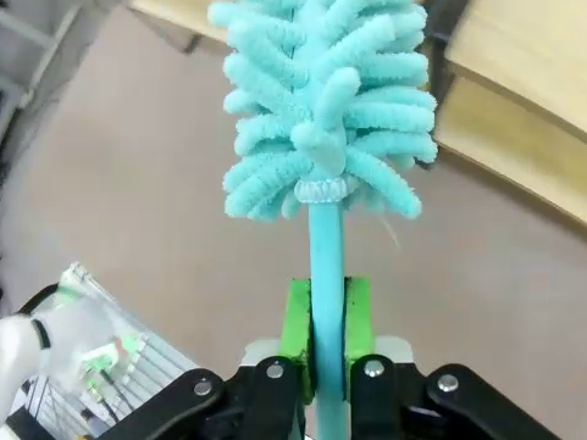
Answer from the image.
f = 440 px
Guess how far the fluffy blue duster at (321, 84) is from the lens. (in centimeters) Tell me briefly. -> The depth is 10.6 cm.
In this picture, how far from the camera is pixel (255, 198)? (in centimeters) Tell me briefly. -> Close to 12.1 cm.
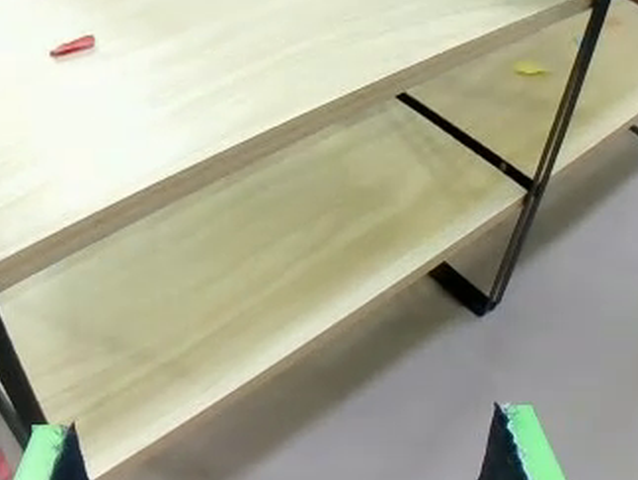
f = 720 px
Guess how far pixel (486, 162) is from the lens. (in centimeters) Tell me briefly. -> The depth is 56.7 cm.
In this picture, how far from the camera is the shelves at (243, 66)? (in centimeters) Tell me briefly. -> Close to 31.4 cm.
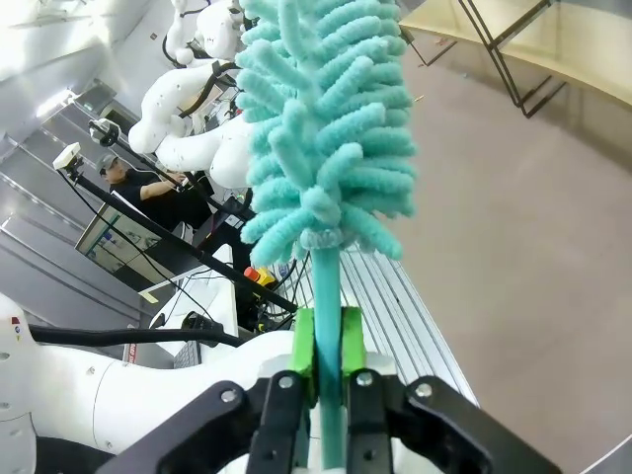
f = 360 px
Guess how far pixel (344, 46) is from the lens. (in centimeters) Tell me briefly. -> The depth is 10.6 cm.
In this picture, how far from the camera is the teal duster handle at (326, 327)? (in centimeters) Tell me briefly. -> Close to 12.6 cm.
